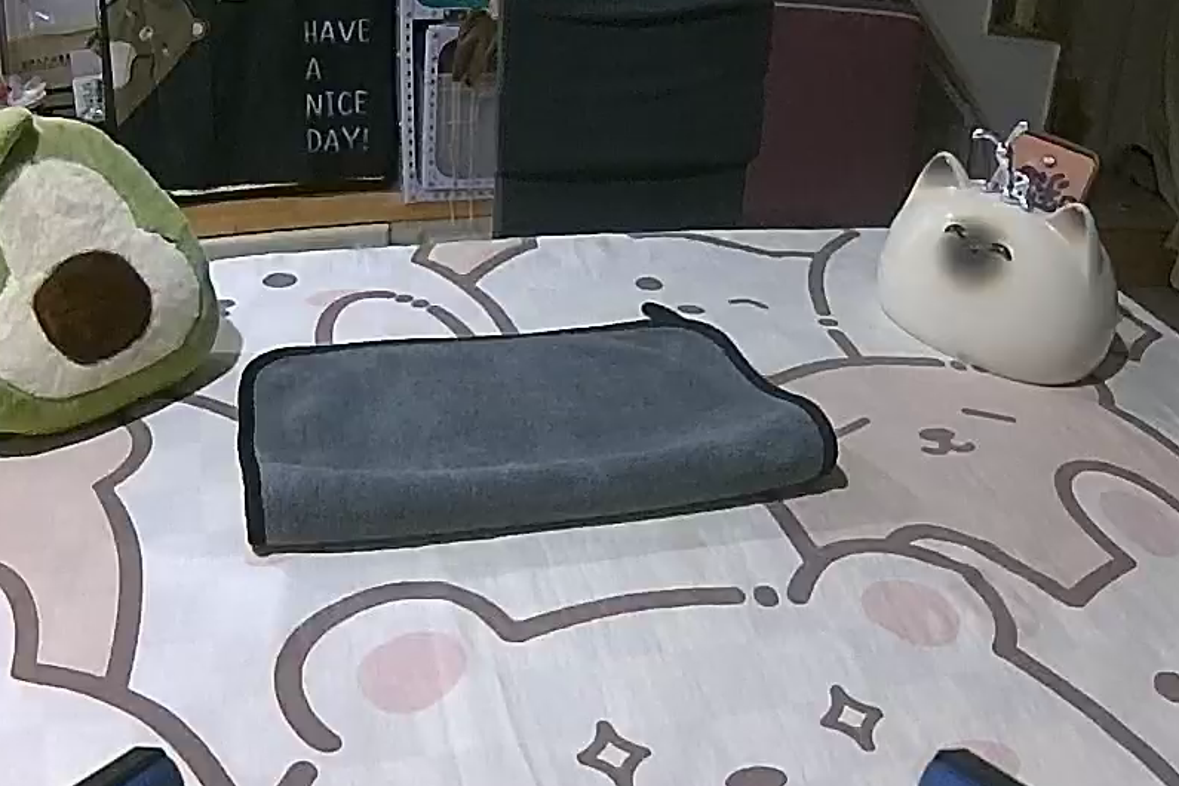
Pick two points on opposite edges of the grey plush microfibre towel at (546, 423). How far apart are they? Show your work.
Real size ≈ 29.8 cm
Edge pixels: (242, 459), (792, 395)
Size in the image = sqrt((792 - 242)^2 + (459 - 395)^2) = 554 px
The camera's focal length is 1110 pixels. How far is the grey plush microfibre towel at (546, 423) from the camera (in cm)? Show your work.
Distance = focal length * real size / size in the image = 1110 * 29.8 / 554 = 59.7 cm
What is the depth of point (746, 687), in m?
0.451
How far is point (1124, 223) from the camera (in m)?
2.708
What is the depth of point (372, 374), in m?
0.633
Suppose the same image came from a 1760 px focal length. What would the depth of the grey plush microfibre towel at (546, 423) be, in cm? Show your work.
Distance = focal length * real size / size in the image = 1760 * 29.8 / 554 = 94.7 cm
